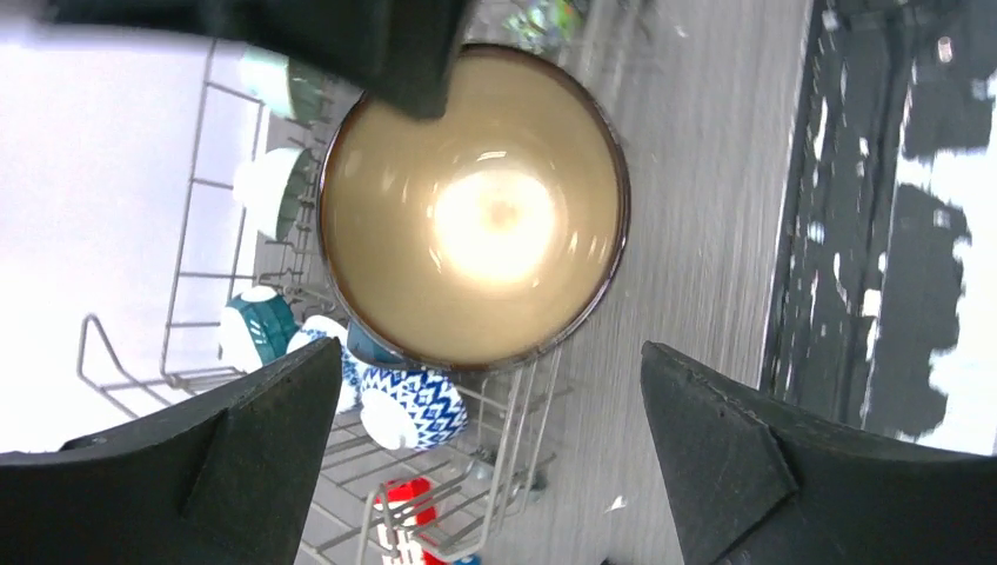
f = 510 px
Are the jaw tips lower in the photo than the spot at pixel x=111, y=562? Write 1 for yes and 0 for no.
0.
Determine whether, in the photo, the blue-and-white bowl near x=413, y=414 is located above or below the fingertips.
In the photo, the blue-and-white bowl near x=413, y=414 is below the fingertips.
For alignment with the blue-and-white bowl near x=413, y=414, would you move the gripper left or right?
That's left.
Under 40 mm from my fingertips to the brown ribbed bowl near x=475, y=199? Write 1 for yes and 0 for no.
0
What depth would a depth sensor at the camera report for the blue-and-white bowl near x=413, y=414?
Depth: 451 mm.
